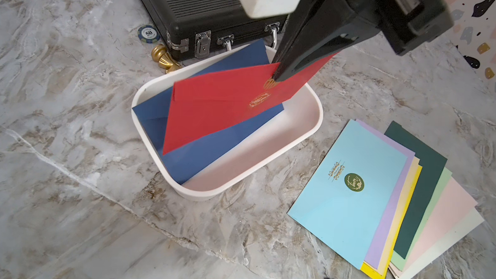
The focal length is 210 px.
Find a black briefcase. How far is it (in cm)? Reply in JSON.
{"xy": [198, 3], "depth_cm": 33.0}
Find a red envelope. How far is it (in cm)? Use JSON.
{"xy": [215, 115], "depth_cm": 20.7}
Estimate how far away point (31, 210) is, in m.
0.251
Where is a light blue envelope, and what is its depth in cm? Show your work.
Location: (346, 204)
Edges: (317, 168), (383, 212)
Size in the image = sqrt((383 - 317)^2 + (212 - 168)^2) = 79 px
True size: about 11.8 cm
Depth = focal length * true size / size in the image = 210 * 11.8 / 79 = 31.4 cm
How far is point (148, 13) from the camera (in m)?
0.364
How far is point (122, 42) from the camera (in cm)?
36.0
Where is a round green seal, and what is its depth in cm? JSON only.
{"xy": [354, 182], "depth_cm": 34.1}
